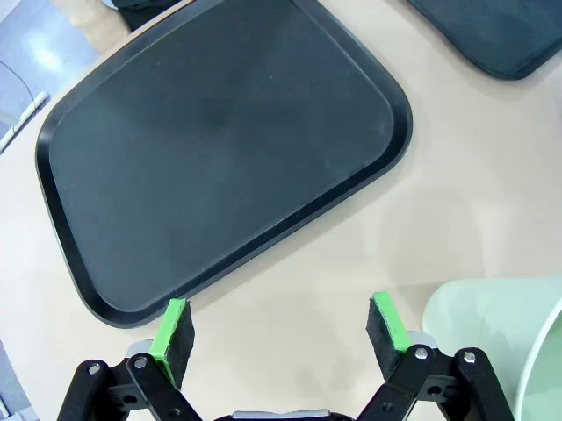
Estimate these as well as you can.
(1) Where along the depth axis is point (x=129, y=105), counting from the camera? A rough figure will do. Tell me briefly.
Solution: Point (x=129, y=105) lies at roughly 28 centimeters from the camera.
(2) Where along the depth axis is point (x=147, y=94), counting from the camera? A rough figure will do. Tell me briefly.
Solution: Point (x=147, y=94) lies at roughly 28 centimeters from the camera.
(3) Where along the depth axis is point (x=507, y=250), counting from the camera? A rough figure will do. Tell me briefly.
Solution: Point (x=507, y=250) lies at roughly 23 centimeters from the camera.
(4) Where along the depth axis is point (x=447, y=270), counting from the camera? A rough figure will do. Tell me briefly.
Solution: Point (x=447, y=270) lies at roughly 24 centimeters from the camera.
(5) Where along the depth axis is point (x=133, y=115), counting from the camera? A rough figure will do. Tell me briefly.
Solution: Point (x=133, y=115) lies at roughly 28 centimeters from the camera.
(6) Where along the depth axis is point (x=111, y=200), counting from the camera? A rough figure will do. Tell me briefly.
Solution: Point (x=111, y=200) lies at roughly 27 centimeters from the camera.
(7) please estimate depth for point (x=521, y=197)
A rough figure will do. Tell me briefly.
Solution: From where the picture was taken, point (x=521, y=197) is about 24 centimeters away.
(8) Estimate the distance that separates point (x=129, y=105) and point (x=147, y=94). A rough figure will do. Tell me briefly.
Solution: The direct distance between point (x=129, y=105) and point (x=147, y=94) works out to 2 centimeters.
